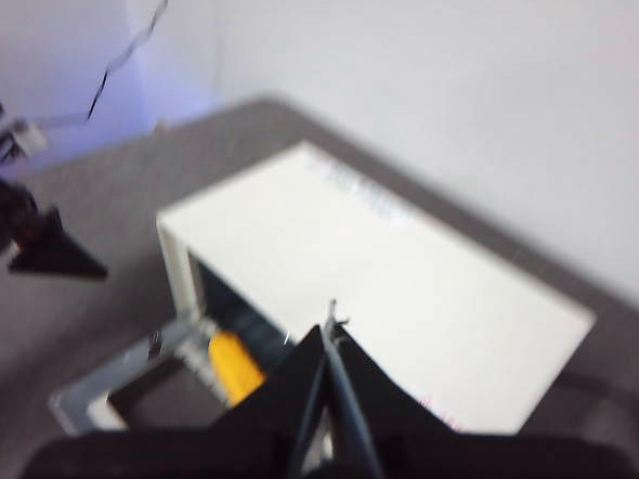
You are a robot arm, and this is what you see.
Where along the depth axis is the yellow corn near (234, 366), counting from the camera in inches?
I'd estimate 18.7 inches.
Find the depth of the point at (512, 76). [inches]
Roughly 26.1 inches.
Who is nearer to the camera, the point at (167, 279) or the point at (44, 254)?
Pretty sure it's the point at (44, 254).
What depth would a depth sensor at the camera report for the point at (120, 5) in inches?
That's 45.8 inches.
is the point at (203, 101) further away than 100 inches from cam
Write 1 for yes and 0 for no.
0
